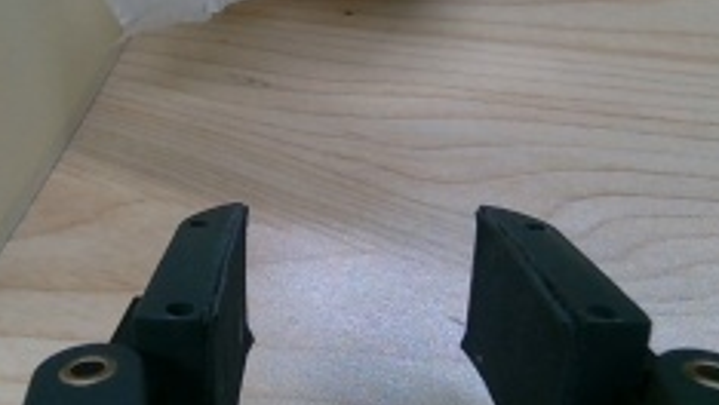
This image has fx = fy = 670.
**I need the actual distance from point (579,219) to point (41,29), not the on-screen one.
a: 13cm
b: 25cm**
a

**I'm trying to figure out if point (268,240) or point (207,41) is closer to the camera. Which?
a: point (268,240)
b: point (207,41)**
a

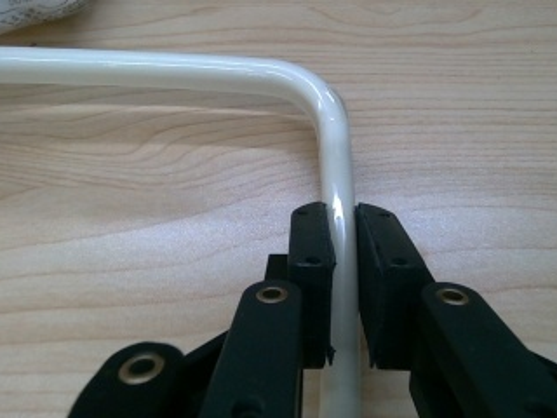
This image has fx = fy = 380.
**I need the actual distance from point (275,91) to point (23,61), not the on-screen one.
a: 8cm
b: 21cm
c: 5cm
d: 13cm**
a

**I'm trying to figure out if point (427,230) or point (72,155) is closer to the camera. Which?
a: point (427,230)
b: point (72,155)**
a

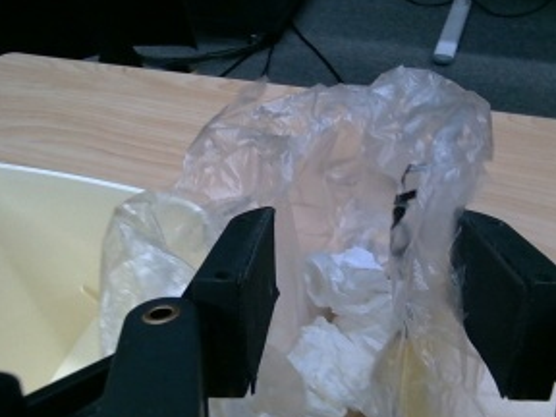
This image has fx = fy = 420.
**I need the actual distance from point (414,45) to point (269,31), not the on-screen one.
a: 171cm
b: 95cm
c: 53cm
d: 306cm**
c

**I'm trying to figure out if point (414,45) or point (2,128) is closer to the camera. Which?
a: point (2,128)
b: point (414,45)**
a

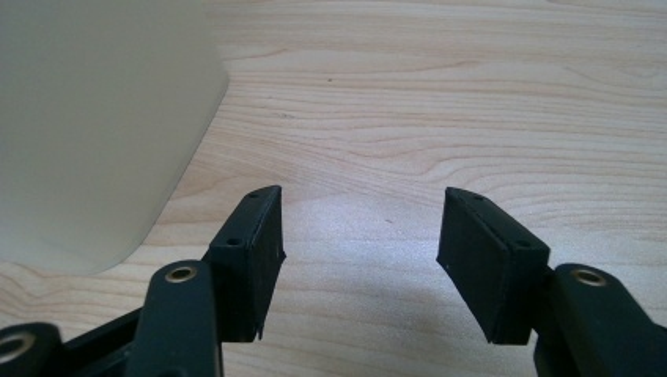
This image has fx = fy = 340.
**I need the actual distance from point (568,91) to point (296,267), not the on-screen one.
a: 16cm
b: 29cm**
a

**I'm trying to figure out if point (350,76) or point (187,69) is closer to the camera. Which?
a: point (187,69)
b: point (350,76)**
a

